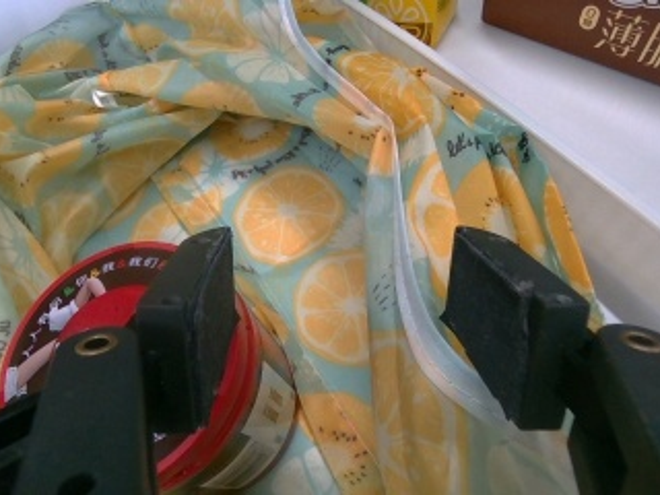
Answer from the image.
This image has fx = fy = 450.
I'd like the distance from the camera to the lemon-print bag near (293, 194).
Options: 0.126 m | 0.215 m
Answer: 0.215 m
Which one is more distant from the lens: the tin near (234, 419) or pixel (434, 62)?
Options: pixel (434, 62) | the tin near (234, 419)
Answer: pixel (434, 62)
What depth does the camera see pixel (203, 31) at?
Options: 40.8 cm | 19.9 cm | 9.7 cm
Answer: 19.9 cm
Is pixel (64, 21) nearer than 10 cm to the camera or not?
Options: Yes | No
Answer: No
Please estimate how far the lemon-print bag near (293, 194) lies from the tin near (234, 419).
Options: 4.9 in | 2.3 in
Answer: 4.9 in
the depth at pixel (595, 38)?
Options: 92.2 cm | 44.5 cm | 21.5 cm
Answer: 21.5 cm
